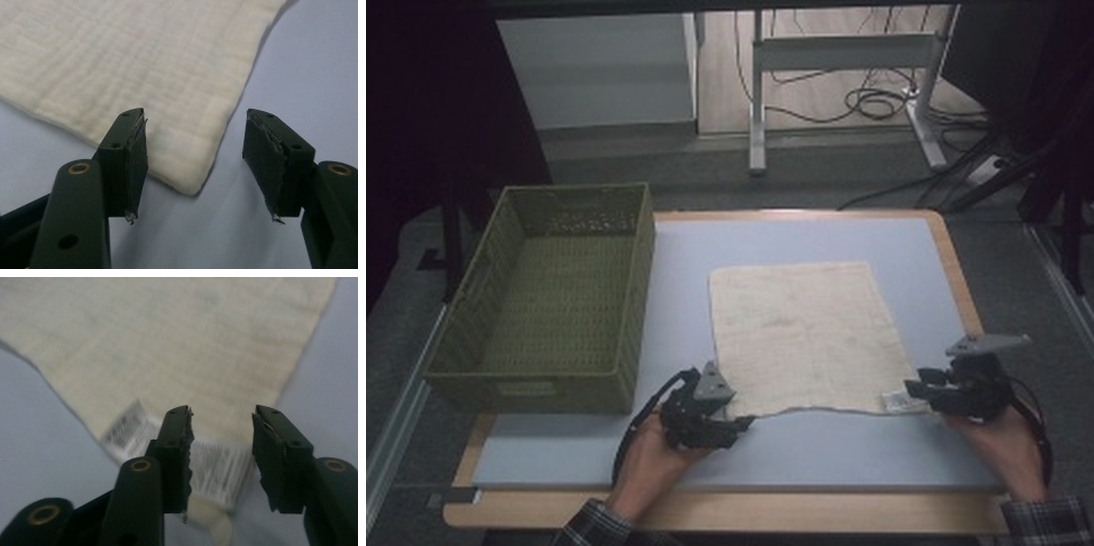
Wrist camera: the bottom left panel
**Question:** Say which is nearer to the lens: the spot at pixel (42, 331) or the label at (127, 428). Use a full sentence.
**Answer:** Of the spot at pixel (42, 331) and the label at (127, 428), the shallower in depth is the label at (127, 428).

**Question:** what depth is the cloth at (188, 345) at
Use a full sentence.
**Answer:** The camera sees the cloth at (188, 345) at a depth of 170 mm.

**Question:** Work out how far the spot at pixel (135, 365) is from the camera's viewpoint. Use a full sentence.
**Answer:** The spot at pixel (135, 365) sits 171 mm from the camera.

**Question:** So which is further, the spot at pixel (102, 294) or the spot at pixel (318, 393)? Use a full sentence.
**Answer:** Of the spot at pixel (102, 294) and the spot at pixel (318, 393), the more distant from the viewpoint is the spot at pixel (102, 294).

**Question:** Depth to the spot at pixel (175, 521), please. Use a full sentence.
**Answer:** As far as I can tell, the spot at pixel (175, 521) is 124 mm from the camera.

**Question:** Give me the difference in range between the spot at pixel (139, 308) and the spot at pixel (222, 397), the first being farther. Use a full sentence.
**Answer:** The difference in camera distance, the spot at pixel (139, 308) minus the spot at pixel (222, 397), is 47 mm.

**Question:** how far between the label at (127, 428) and the cloth at (188, 345)
Reply in plain English.
**Answer:** Straight-line distance, the label at (127, 428) to the cloth at (188, 345): 71 mm.

